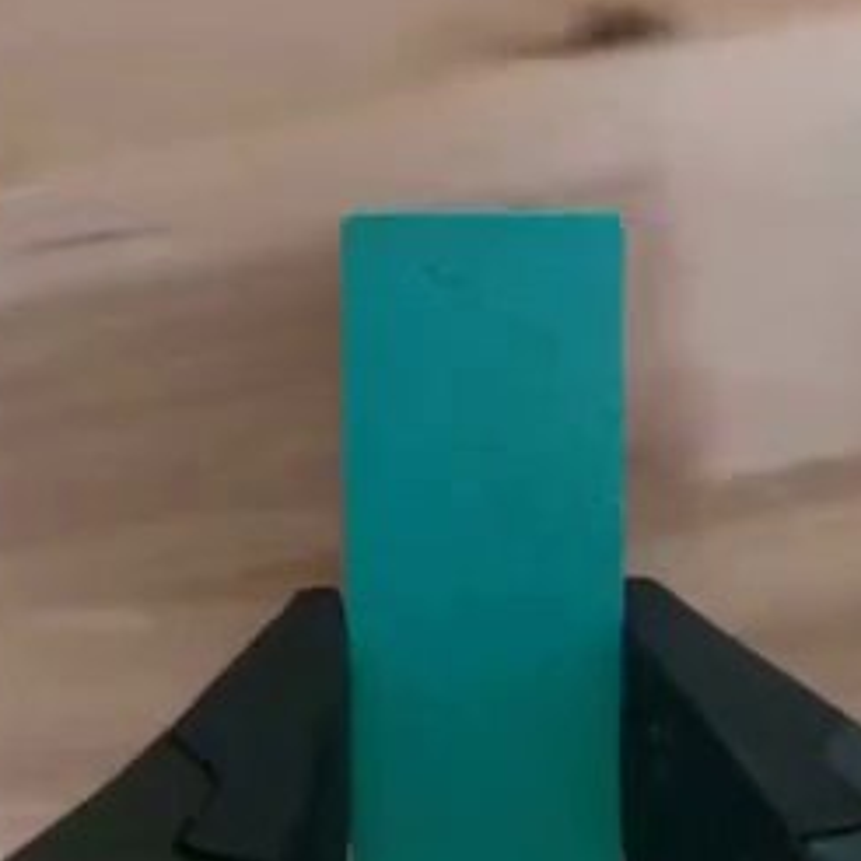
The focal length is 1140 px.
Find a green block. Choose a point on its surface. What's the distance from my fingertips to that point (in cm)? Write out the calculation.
Where the fingertips would meet: at (473, 633), depth: about 10.9 cm
Green block: at (484, 292), depth: about 9.1 cm
Ahead = object depth - fingertip depth = 9.1 - 10.9 = -1.8 cm
Right of the fingertips: about -0.1 cm
Down from the fingertips: about -3.0 cm
Total distance = sqrt(ahead^2 + right^2 + down^2) = sqrt((-1.8)^2 + (-0.1)^2 + (-3.0)^2) = 3.5 cm
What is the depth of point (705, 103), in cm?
11.8
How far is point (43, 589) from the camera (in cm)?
12.6
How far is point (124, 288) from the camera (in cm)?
12.2
